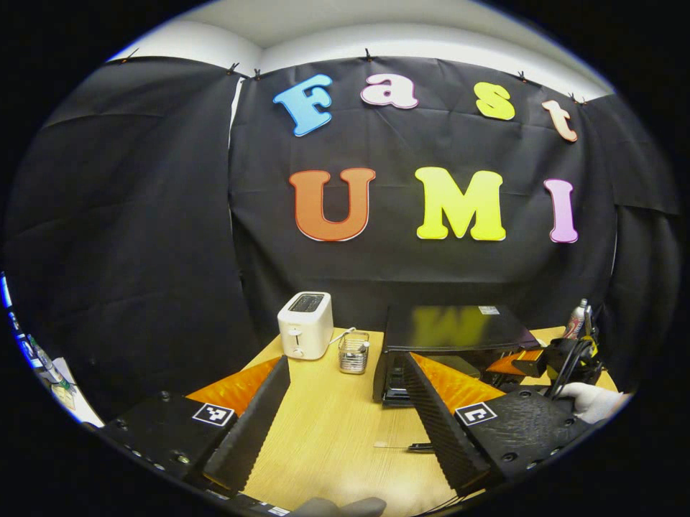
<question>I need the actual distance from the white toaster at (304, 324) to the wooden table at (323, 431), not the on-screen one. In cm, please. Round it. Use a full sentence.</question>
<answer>The actual distance between the white toaster at (304, 324) and the wooden table at (323, 431) is close to 29cm.</answer>
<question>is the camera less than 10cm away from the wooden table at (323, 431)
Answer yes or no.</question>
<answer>No.</answer>
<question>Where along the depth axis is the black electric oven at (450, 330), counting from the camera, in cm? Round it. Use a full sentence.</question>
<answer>Measured from the camera, the black electric oven at (450, 330) is 39cm away.</answer>
